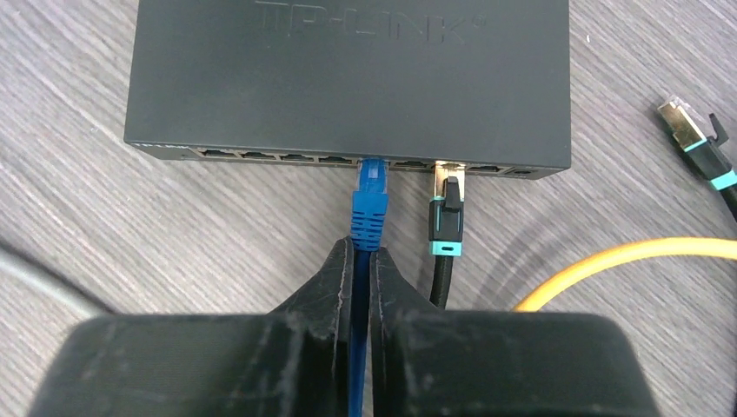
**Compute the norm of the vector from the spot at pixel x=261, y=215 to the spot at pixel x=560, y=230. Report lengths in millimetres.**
From the spot at pixel x=261, y=215 to the spot at pixel x=560, y=230 it is 126 mm.

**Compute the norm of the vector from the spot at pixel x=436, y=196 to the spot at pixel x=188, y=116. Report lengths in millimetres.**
From the spot at pixel x=436, y=196 to the spot at pixel x=188, y=116 it is 92 mm.

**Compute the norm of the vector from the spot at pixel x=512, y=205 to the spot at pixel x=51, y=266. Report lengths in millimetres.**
From the spot at pixel x=512, y=205 to the spot at pixel x=51, y=266 it is 187 mm.

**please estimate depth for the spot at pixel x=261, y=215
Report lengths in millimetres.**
Seen from the camera, the spot at pixel x=261, y=215 lies at a depth of 152 mm.

